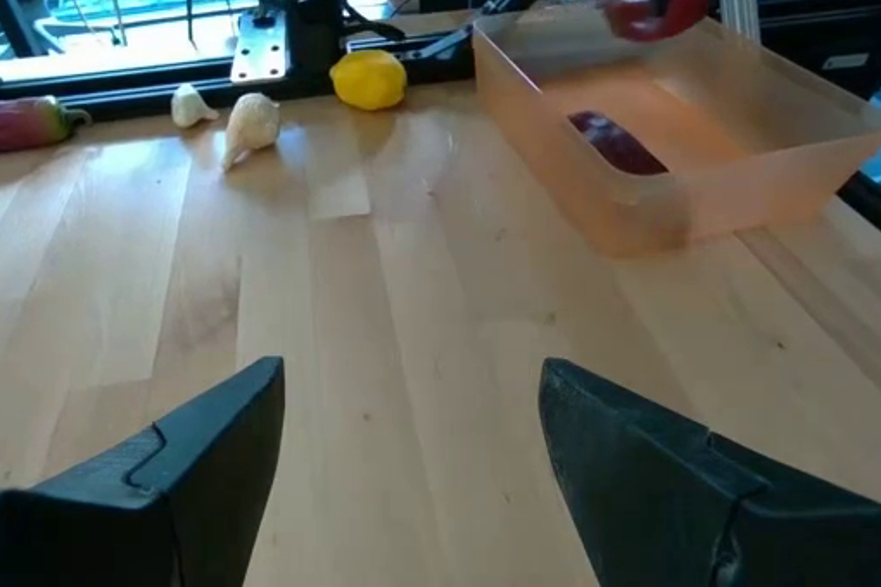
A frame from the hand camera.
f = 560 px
Is the lemon at column 368, row 71 more than 20 centimeters in width? Reply YES or NO. NO
How far from the camera would you say the dark red chili pepper at column 30, row 121 is, in centimeters? Round it. Number only. 48
How distant is the dark red chili pepper at column 30, row 121 from the lemon at column 368, row 71, in centimeters? Round it. Number only. 30
